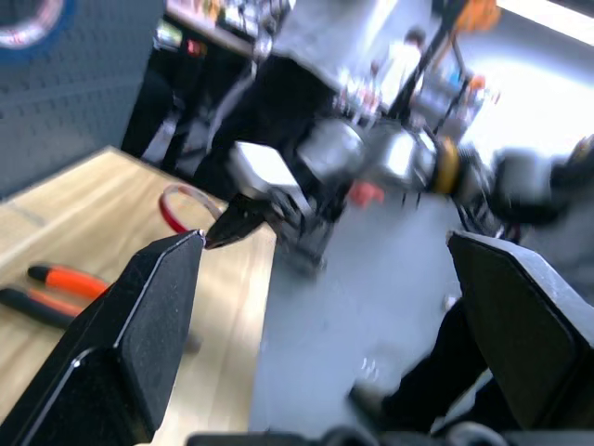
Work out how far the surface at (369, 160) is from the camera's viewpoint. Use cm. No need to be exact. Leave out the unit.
36
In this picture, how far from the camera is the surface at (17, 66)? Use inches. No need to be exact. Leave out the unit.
13
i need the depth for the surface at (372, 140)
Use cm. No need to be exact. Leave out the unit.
37
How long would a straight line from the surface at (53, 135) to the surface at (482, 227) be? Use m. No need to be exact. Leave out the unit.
0.49
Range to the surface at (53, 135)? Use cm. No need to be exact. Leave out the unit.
43
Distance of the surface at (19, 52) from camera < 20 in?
Yes
